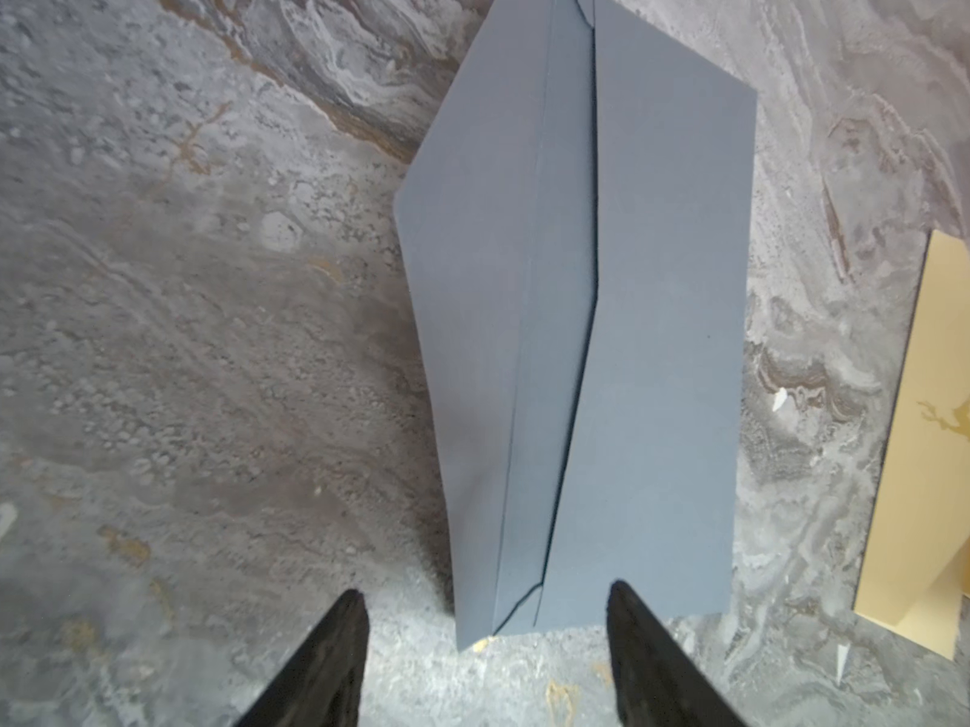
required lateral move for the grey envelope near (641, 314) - right
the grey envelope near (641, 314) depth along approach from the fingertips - 0.089m
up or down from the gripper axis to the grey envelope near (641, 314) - up
